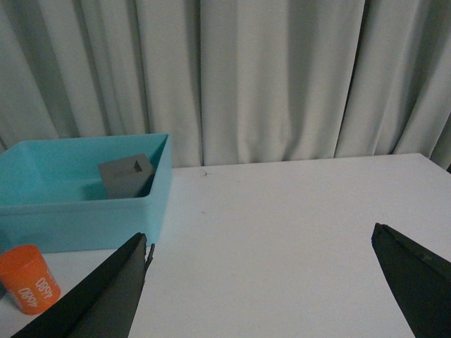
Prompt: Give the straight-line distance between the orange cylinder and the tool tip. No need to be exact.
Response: 35 cm.

